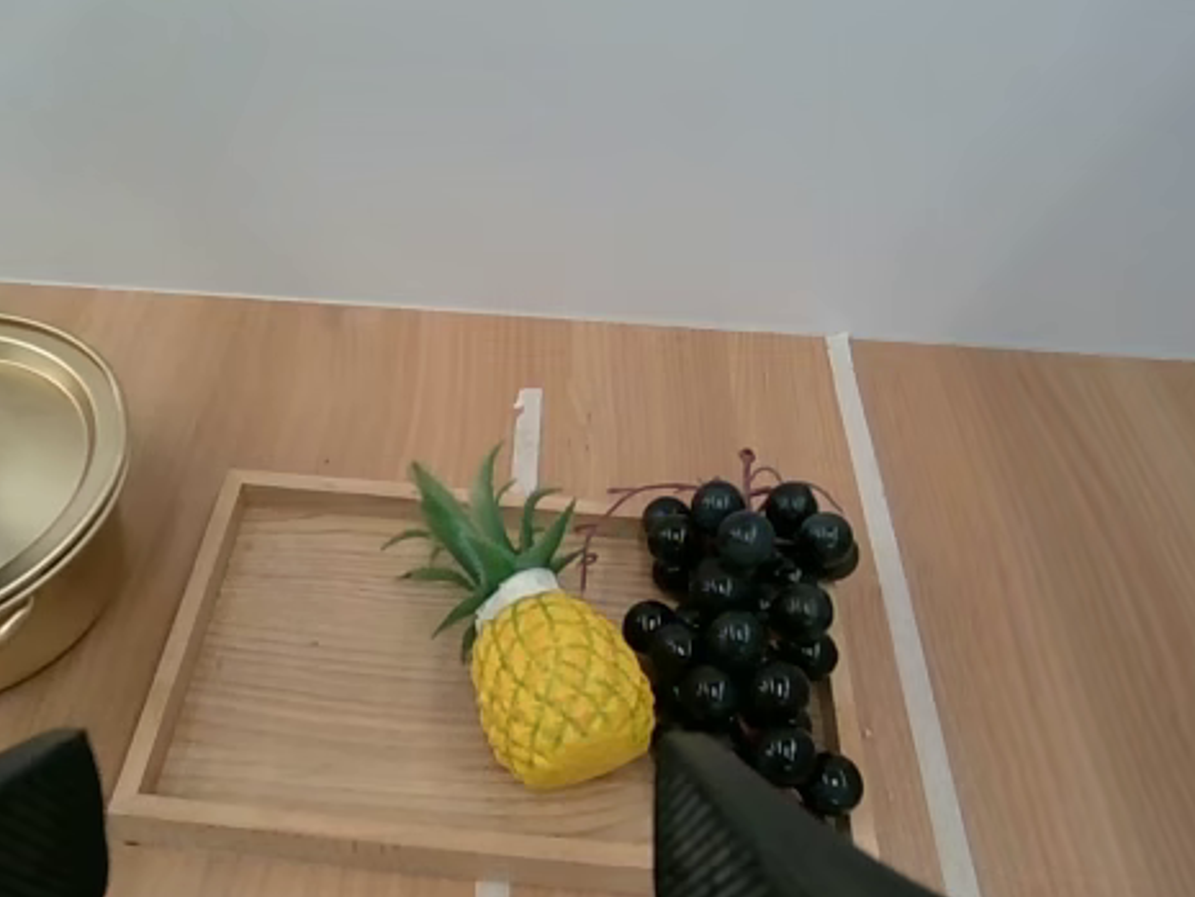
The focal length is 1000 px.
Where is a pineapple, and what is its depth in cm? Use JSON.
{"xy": [566, 708], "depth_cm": 32.2}
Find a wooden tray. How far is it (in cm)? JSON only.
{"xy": [309, 728], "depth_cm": 37.6}
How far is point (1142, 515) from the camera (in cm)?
46.2
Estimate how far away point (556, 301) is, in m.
0.539
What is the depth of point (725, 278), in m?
0.519
